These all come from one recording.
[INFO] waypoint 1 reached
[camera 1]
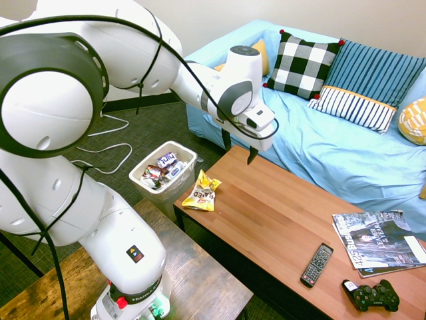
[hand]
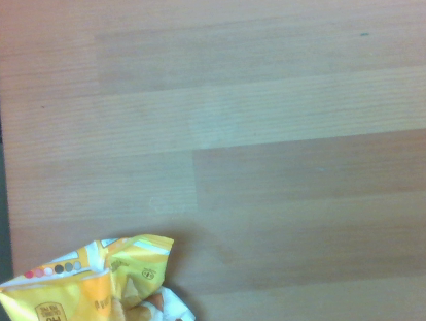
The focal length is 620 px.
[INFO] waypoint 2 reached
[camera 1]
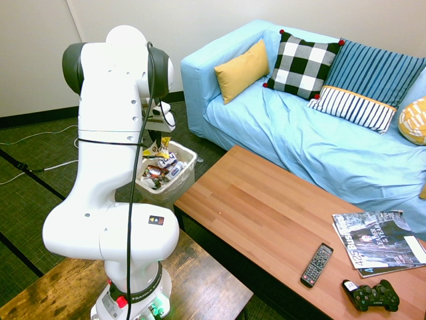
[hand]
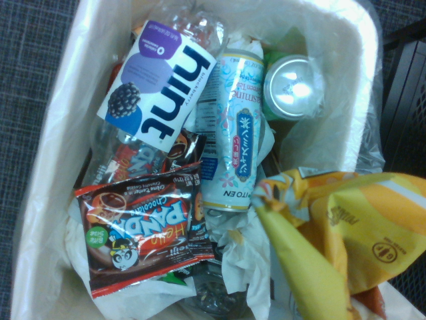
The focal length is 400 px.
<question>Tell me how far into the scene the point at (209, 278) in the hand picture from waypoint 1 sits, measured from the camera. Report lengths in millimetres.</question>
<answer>445 mm.</answer>
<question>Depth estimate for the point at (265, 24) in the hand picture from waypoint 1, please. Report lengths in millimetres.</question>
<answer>452 mm.</answer>
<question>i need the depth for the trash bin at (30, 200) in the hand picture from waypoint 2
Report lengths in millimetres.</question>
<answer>306 mm.</answer>
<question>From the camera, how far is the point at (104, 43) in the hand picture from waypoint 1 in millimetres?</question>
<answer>462 mm.</answer>
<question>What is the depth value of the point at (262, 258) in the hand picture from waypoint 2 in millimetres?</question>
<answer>368 mm.</answer>
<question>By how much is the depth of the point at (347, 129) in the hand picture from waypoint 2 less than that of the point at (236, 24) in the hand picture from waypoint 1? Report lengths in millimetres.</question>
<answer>142 mm.</answer>
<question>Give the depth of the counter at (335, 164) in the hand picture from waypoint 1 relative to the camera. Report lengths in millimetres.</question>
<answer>442 mm.</answer>
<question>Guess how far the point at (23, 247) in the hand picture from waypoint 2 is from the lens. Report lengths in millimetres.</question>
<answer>307 mm.</answer>
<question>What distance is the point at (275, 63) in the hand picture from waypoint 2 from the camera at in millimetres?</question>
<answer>368 mm.</answer>
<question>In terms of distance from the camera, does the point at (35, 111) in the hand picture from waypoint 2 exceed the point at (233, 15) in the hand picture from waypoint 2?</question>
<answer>Yes.</answer>
